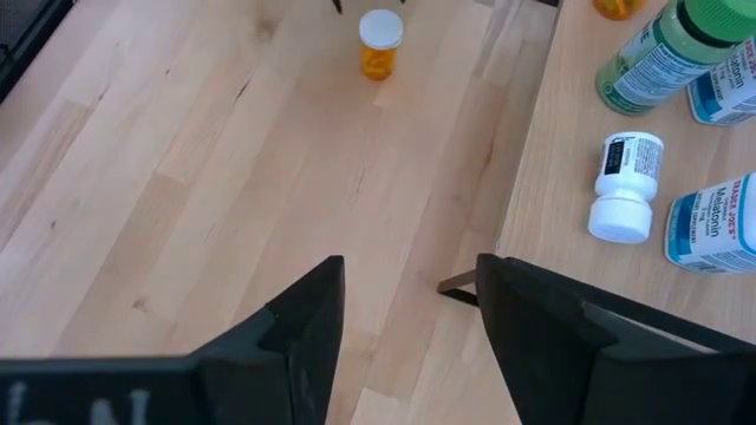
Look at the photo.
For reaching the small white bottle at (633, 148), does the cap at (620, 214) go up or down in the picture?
up
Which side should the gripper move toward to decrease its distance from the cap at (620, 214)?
right
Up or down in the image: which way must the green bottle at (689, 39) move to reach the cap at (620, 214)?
down
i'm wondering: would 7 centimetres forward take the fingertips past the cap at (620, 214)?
No
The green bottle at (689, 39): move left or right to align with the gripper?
left
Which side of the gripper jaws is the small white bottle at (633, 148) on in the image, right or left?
right
